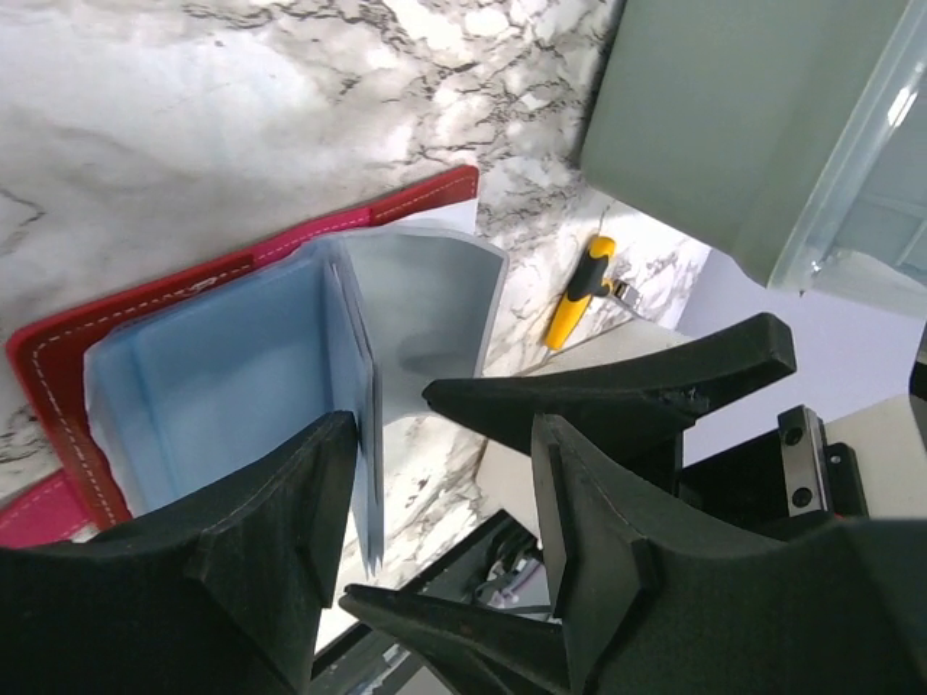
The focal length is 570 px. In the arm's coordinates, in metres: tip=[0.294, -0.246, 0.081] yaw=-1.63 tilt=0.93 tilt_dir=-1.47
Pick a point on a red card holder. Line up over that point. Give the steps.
Red card holder: at (47, 351)
Spot straight below the gripper: (334, 362)
Error right in the image ≈ -0.056 m
Error up in the image ≈ 0.033 m
Image right, in the arm's axes = (cos(yaw), sin(yaw)) = (cos(-1.63), sin(-1.63)) = (-0.059, -0.998)
Image up, in the arm's axes = (-sin(yaw), cos(yaw)) = (0.998, -0.059)
Move = error right × image right + error up × image up = -0.056 × (-0.059, -0.998) + 0.033 × (0.998, -0.059) = (0.036, 0.054) m
Target = tip + move = (0.294, -0.246) + (0.036, 0.054) = (0.330, -0.192) m
Distance to move = √(0.036² + 0.054²) = 0.065 m
Lined up before moving (within 0.02 m)? 0.065 ≥ 0.02, so no
